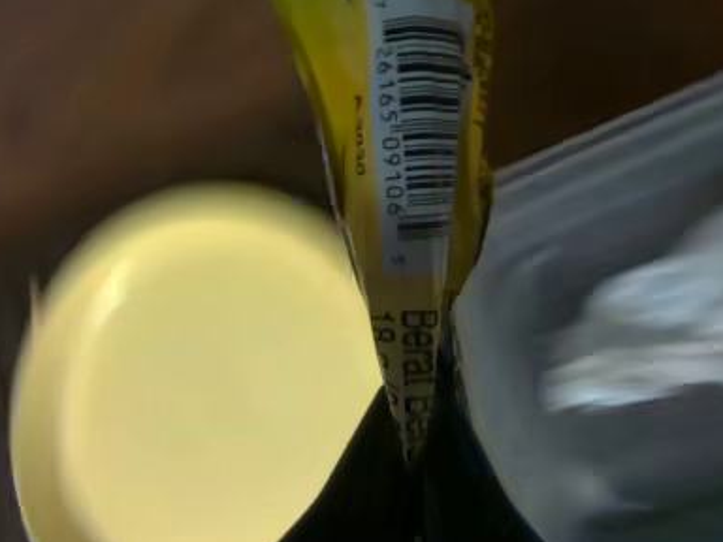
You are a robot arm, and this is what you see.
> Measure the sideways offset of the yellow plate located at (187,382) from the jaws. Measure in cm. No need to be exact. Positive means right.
-10
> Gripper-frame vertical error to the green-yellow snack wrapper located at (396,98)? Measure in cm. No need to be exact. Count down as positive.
-5
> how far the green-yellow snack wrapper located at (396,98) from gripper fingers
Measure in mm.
51
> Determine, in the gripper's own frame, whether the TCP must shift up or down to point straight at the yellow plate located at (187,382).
down
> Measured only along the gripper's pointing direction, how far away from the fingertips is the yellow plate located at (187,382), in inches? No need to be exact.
6
